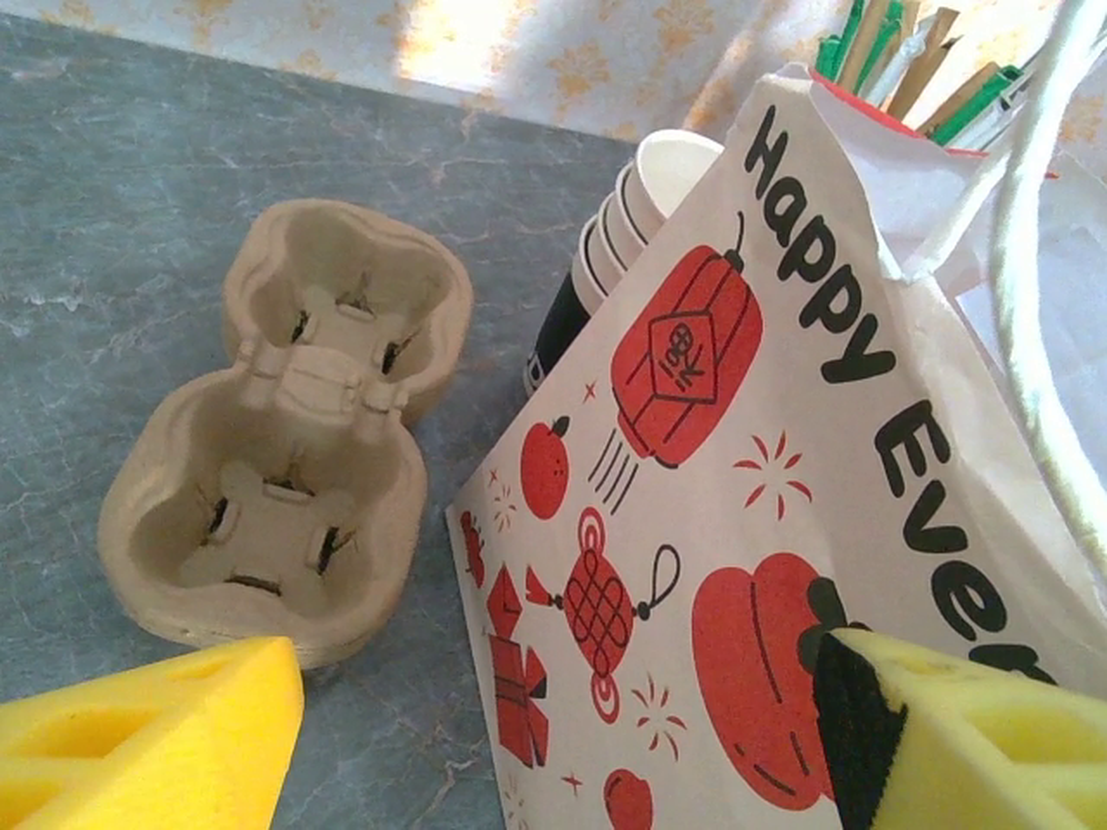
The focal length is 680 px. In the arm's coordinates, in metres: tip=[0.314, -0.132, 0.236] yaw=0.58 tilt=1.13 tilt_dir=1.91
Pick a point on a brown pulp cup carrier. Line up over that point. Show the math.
Brown pulp cup carrier: pixel (263, 510)
Going straight down, the gripper lands at: (308, 814)
Offset right in the image ~ -0.044 m
Offset up in the image ~ 0.108 m
Image right, in the arm's axes = (cos(yaw), sin(yaw)) = (cos(0.58), sin(0.58)) = (0.836, 0.548)
Image up, in the arm's axes = (-sin(yaw), cos(yaw)) = (-0.548, 0.836)
Move = offset right * image right + offset up * image up = -0.044 * (0.836, 0.548) + 0.108 * (-0.548, 0.836) = (-0.096, 0.066) m
New position = tip + move = (0.314, -0.132) + (-0.096, 0.066) = (0.218, -0.066) m
Length of the move = sqrt((-0.096)**2 + 0.066**2) = 0.116 m
Lined up to begin with (within 0.02 m)? 0.116 >= 0.02, so no
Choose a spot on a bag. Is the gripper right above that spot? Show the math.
Bag: pixel (770, 453)
Going straight down, the gripper lands at: (308, 814)
Offset right in the image ~ 0.063 m
Offset up in the image ~ 0.060 m
Image right, in the arm's axes = (cos(yaw), sin(yaw)) = (cos(0.58), sin(0.58)) = (0.836, 0.548)
Image up, in the arm's axes = (-sin(yaw), cos(yaw)) = (-0.548, 0.836)
Move = offset right * image right + offset up * image up = 0.063 * (0.836, 0.548) + 0.060 * (-0.548, 0.836) = (0.020, 0.085) m
New position = tip + move = (0.314, -0.132) + (0.020, 0.085) = (0.334, -0.047) m
Length of the move = sqrt(0.020**2 + 0.085**2) = 0.087 m
Lined up (within 0.02 m)? 0.087 >= 0.02, so no
